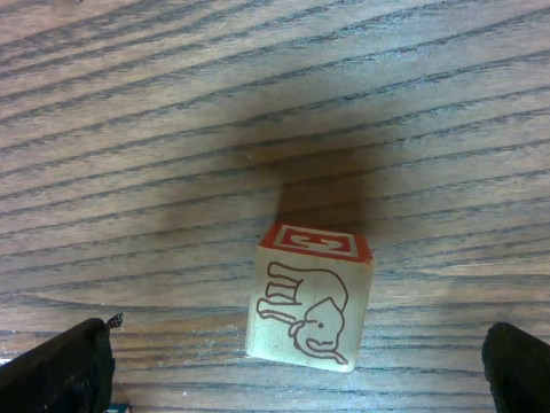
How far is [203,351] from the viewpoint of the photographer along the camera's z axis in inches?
5.35

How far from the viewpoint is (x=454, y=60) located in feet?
0.34

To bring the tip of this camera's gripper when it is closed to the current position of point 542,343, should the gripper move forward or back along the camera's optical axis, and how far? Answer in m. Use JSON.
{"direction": "back", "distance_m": 0.021}

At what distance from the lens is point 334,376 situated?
13.0 centimetres

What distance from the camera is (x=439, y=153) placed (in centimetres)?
10.9

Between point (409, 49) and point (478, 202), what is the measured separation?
0.167 ft

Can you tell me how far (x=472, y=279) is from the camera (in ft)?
0.38

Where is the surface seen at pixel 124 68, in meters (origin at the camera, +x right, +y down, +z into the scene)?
(-0.047, -0.043, 0.120)

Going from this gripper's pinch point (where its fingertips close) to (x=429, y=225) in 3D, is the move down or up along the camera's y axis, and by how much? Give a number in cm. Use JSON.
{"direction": "up", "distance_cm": 2.8}

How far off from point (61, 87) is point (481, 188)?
13.7 cm

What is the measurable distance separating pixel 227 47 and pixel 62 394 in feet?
0.32

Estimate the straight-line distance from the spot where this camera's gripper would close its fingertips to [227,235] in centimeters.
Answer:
4.6

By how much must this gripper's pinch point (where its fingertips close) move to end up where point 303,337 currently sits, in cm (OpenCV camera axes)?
(-0.1, -0.1, 0.1)

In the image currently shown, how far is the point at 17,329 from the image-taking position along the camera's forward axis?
0.15 meters

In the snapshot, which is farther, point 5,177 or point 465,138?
point 5,177

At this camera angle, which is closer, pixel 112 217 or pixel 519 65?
pixel 519 65

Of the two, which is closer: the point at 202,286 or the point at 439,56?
the point at 439,56

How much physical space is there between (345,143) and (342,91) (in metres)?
0.02

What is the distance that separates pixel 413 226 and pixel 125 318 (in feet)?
0.35

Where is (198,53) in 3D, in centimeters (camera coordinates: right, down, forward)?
(-2.3, -4.7, 11.5)

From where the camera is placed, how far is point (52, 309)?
142mm

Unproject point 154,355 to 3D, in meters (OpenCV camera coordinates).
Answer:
(-0.044, 0.054, 0.139)

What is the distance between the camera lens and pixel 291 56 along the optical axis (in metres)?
0.11

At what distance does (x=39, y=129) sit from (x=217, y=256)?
72 mm

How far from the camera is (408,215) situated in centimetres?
11.5
